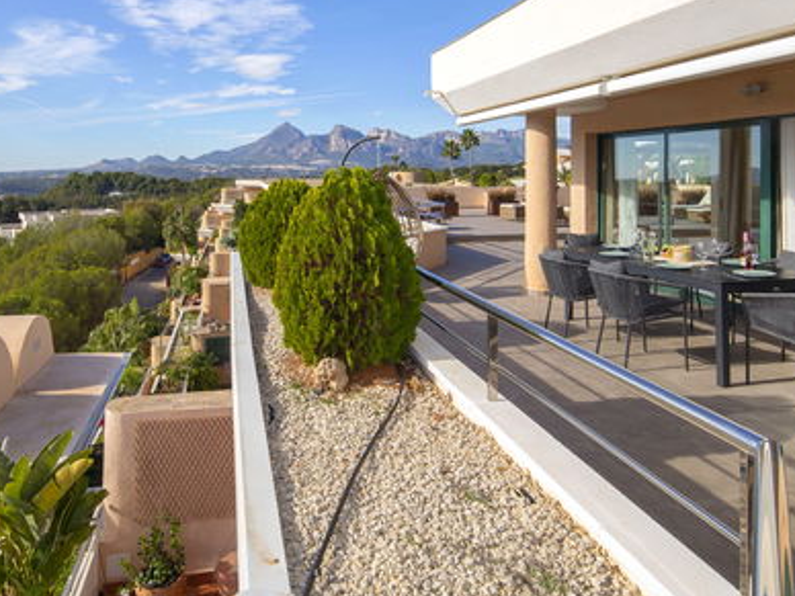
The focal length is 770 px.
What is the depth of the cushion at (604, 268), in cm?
702.3
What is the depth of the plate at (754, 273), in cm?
662.5
